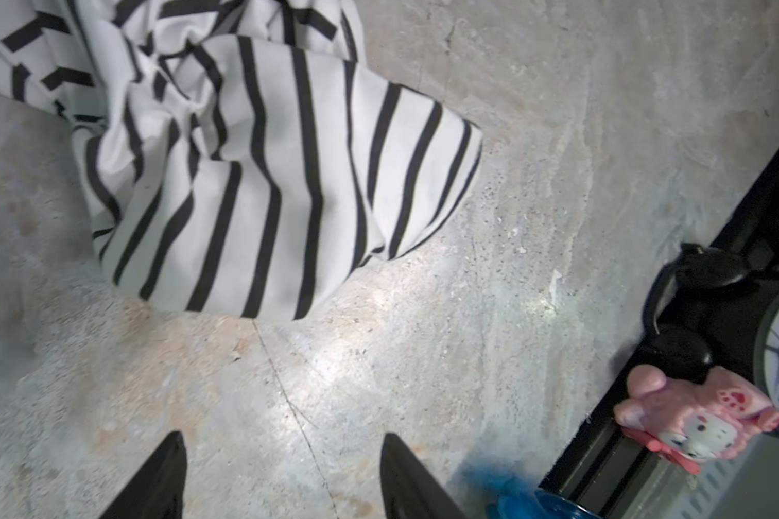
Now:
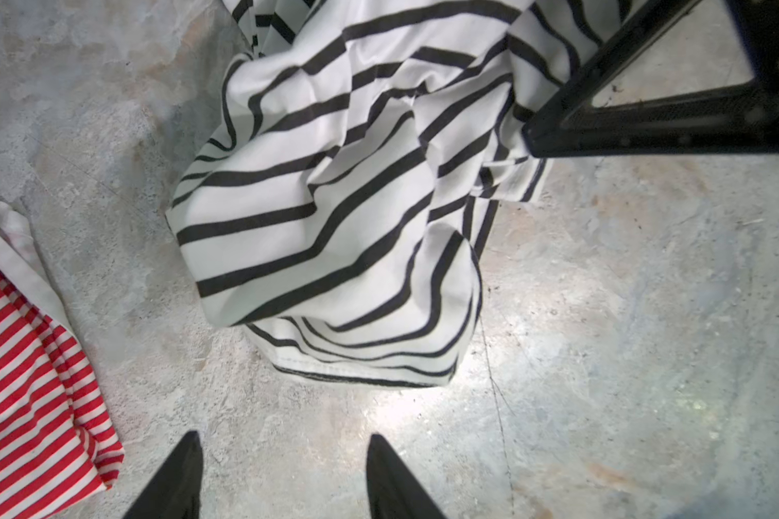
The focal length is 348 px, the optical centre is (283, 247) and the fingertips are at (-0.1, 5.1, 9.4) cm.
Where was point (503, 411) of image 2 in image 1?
[307, 428]
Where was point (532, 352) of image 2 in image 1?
[319, 364]
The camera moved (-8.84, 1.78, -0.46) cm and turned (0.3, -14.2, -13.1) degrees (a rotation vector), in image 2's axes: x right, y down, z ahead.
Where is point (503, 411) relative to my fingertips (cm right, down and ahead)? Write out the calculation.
In image 1: (307, 428)
Lens distortion: small
Without the rotation = (307, 428) rotated by (-0.3, 14.2, 13.1) degrees = (352, 447)
Parallax in x = 352 - 503 = -151 px
Pixels from centre = 352 - 283 = 69 px
Depth = (focal length * move right - pixels from centre * move ahead) / parallax = (348 * (-8.84) - 69 * (-0.46)) / (-151) = (-3076.32 - (-31.74)) / (-151) = -3044.58 / (-151) = 20.2 cm
Right of the camera ~ 12.9 cm
Down from the camera ~ 8.9 cm
Offset = (right, down, depth) - fingertips = (12.9, 8.9, 20.2) - (-0.1, 5.1, 9.4) = (13.0, 3.8, 10.8) cm
Between the fingers? no
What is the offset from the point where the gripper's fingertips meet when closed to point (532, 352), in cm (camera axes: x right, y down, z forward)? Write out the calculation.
In image 1: (319, 364)
Lens distortion: small
Without the rotation = (319, 364) rotated by (-0.3, 14.2, 13.1) degrees = (380, 387)
Parallax in x = 380 - 532 = -152 px
Pixels from centre = 380 - 283 = 97 px
Depth = (focal length * move right - pixels from centre * move ahead) / parallax = (348 * (-8.84) - 97 * (-0.46)) / (-152) = (-3076.32 - (-44.62)) / (-152) = -3031.7 / (-152) = 19.9 cm
Right of the camera ~ 14.3 cm
Down from the camera ~ 5.7 cm
Offset = (right, down, depth) - fingertips = (14.3, 5.7, 19.9) - (-0.1, 5.1, 9.4) = (14.4, 0.6, 10.5) cm
Between the fingers? no
